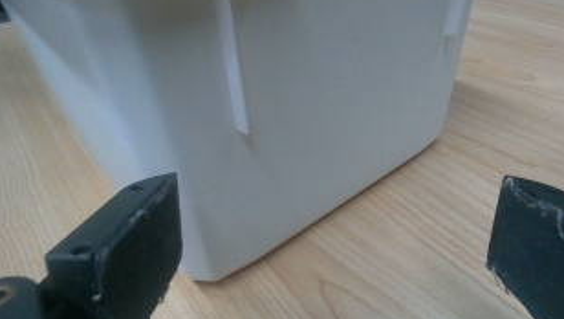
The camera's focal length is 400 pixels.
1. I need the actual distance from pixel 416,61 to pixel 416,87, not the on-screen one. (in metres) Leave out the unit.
0.013
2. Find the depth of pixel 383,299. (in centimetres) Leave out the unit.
14.5
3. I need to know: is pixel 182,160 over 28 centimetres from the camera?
Nope
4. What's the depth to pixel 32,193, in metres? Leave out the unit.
0.216
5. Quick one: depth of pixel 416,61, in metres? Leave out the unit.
0.166
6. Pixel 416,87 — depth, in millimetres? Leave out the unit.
175
